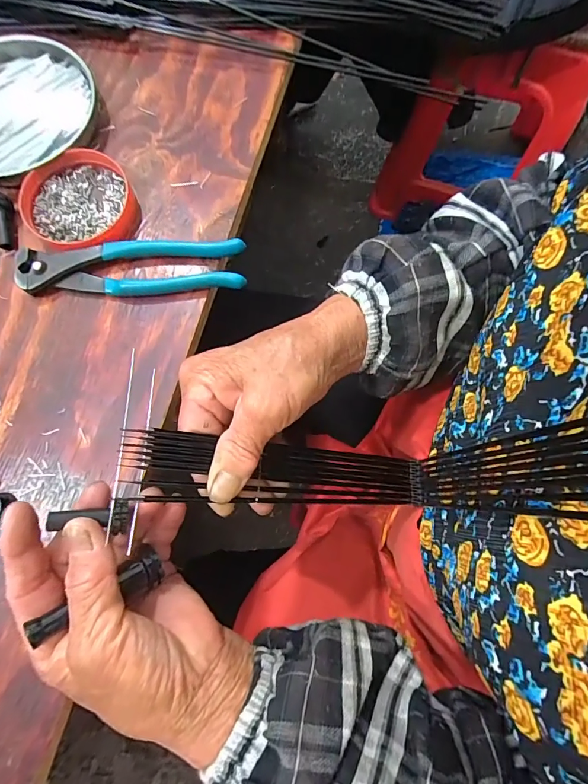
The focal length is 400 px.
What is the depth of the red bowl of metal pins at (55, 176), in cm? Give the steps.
Opposite edges: (17, 201), (138, 201)
Actual size parallel to the image plane ≈ 9.2 cm
Size in the image = 138 - 17 = 121 px
Depth = focal length · actual size / size in the image = 400 · 9.2 / 121 = 30.4 cm
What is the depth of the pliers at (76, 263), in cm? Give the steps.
Opposite edges: (14, 280), (242, 276)
Actual size parallel to the image plane ≈ 16.8 cm
Size in the image = √((242 - 14)² + (280 - 276)²) = 228 px
Depth = focal length · actual size / size in the image = 400 · 16.8 / 228 = 29.5 cm
